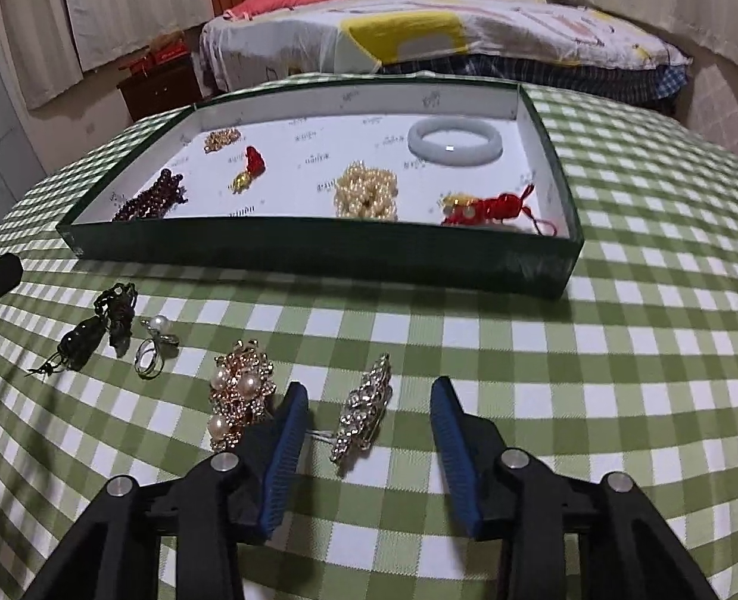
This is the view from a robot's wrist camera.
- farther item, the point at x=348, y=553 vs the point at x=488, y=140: The point at x=488, y=140.
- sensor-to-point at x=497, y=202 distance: 6.6 inches.
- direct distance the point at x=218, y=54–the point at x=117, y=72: 37.5 inches.
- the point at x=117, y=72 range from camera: 60.7 inches.
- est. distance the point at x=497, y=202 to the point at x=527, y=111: 4.7 inches.
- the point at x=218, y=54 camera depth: 51.6 inches.
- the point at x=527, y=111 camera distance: 8.9 inches.
